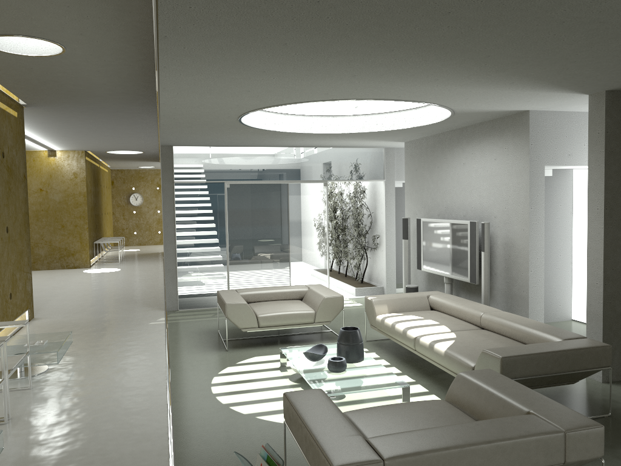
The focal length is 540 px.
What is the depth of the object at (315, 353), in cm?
525.1
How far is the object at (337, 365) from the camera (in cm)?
490.6
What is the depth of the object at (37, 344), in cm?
563.1
